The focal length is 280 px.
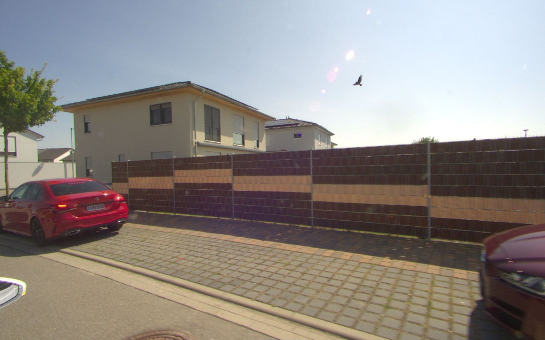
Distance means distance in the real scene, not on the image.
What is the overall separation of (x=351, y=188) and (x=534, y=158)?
3099mm

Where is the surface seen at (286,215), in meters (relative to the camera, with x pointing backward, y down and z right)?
(-7.16, 1.00, 0.36)

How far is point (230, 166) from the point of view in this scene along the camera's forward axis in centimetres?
816

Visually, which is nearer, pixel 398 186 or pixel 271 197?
pixel 398 186

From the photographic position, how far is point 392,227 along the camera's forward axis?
5799mm

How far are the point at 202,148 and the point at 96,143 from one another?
7958mm

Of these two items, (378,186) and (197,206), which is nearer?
(378,186)

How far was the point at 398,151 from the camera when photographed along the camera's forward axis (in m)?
5.72

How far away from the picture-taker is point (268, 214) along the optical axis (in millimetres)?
7493

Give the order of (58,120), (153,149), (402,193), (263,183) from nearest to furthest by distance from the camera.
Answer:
(402,193) → (263,183) → (58,120) → (153,149)

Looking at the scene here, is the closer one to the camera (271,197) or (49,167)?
(271,197)

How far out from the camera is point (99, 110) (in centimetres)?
1848

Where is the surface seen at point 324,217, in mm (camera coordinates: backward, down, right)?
(-6639, 974, 1236)

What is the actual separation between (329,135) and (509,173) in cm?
3401

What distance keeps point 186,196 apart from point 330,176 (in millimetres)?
4952

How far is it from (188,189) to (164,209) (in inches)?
55.4

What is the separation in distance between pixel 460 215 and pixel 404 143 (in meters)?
1.62

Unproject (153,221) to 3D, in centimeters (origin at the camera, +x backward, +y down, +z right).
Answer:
(-841, 133, -359)

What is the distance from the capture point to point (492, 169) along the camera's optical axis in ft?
16.1

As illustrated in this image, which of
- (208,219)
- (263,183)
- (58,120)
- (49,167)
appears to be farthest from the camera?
(49,167)

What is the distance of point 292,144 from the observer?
3183 centimetres

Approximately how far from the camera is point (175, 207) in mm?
9414

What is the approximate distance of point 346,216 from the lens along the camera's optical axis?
6334 mm
